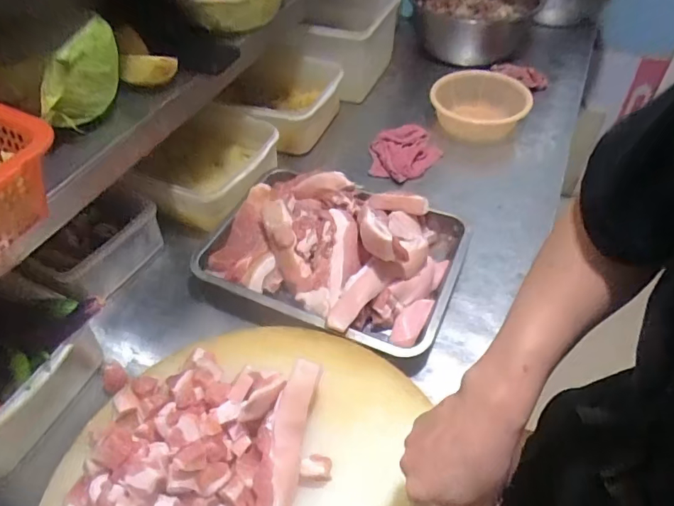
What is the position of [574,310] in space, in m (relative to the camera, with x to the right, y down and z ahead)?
(0.173, 0.042, 0.356)

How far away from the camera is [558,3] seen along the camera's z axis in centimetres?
125.6

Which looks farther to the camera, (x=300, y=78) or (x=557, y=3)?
(x=557, y=3)

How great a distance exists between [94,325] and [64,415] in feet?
0.366

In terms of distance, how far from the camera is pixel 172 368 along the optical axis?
21.81 inches

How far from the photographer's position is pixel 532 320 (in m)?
0.366

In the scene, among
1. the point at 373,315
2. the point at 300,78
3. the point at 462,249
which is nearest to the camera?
the point at 373,315

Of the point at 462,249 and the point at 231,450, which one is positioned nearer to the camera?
the point at 231,450

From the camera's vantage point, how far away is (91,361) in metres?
0.603

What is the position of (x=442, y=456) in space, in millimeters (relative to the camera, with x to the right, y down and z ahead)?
(80, 155, 372)

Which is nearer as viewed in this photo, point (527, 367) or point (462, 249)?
point (527, 367)

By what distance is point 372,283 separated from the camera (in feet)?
2.067

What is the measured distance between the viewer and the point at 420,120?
3.999 feet

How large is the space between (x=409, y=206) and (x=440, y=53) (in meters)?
0.598

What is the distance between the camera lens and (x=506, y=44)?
1222 millimetres

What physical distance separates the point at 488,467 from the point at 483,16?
3.684 feet

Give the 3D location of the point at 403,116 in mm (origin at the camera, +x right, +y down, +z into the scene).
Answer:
(159, -328, 1177)

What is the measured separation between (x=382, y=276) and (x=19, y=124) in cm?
41.8

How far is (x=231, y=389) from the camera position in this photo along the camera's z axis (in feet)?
1.733

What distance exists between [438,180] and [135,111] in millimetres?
522

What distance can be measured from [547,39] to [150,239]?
1159mm

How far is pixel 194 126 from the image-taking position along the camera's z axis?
816 mm

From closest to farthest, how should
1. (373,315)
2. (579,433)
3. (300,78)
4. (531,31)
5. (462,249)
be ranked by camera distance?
(579,433), (373,315), (462,249), (300,78), (531,31)
